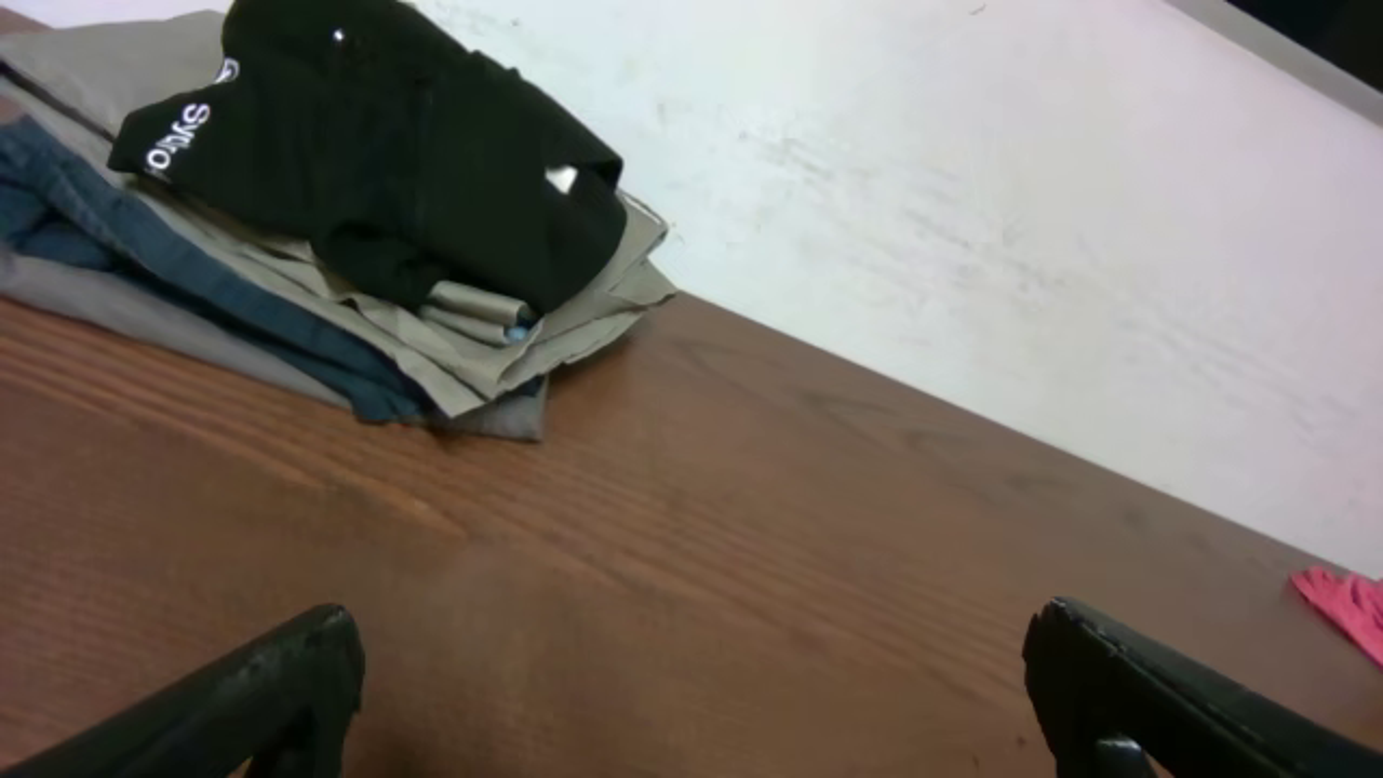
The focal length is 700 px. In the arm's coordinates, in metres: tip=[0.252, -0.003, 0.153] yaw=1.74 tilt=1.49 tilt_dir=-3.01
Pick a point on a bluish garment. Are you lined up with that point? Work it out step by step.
Bluish garment: at (130, 227)
Going straight down, the gripper lands: below the picture
Offset right in the picture ≈ -0.211 m
Offset up in the picture ≈ 0.223 m
Picture right, in the arm's axes = (cos(yaw), sin(yaw)) = (cos(1.74), sin(1.74)) = (-0.168, 0.986)
Picture up, in the arm's axes = (-sin(yaw), cos(yaw)) = (-0.986, -0.168)
Move = offset right × picture right + offset up × picture up = -0.211 × (-0.168, 0.986) + 0.223 × (-0.986, -0.168) = (-0.184, -0.246) m
New position = tip + move = (0.252, -0.003) + (-0.184, -0.246) = (0.068, -0.249) m
Length of the move = √((-0.184)² + (-0.246)²) = 0.307 m
Lined up (within 0.02 m)? 0.307 ≥ 0.02, so no
